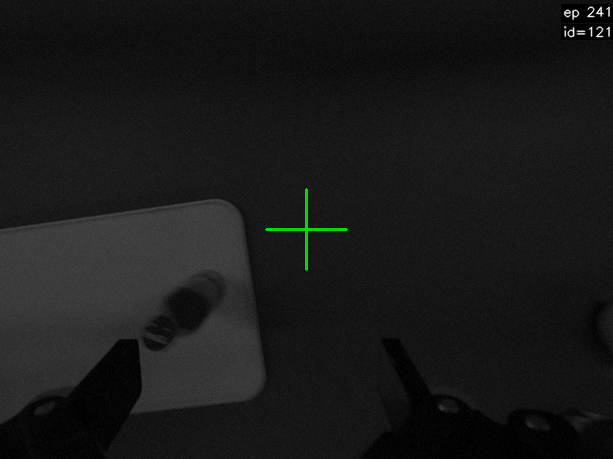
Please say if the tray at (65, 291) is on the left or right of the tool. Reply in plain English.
With respect to the fingers, the tray at (65, 291) is located on the left.
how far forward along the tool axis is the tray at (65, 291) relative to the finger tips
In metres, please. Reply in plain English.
The approach-axis offset between the TCP and the tray at (65, 291) is 0.34 metres.
